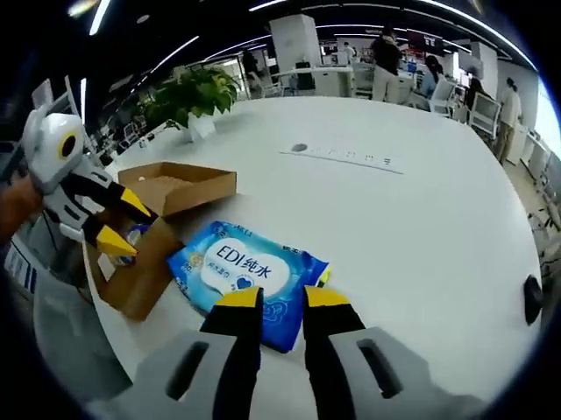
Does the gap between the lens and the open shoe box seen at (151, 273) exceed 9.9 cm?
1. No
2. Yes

2

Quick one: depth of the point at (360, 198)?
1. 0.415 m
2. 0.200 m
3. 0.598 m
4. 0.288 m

4

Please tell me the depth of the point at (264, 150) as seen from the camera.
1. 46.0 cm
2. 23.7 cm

1

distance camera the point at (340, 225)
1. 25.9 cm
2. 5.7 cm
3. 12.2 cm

1

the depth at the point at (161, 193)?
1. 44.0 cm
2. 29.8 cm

2

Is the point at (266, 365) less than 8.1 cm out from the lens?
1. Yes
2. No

2

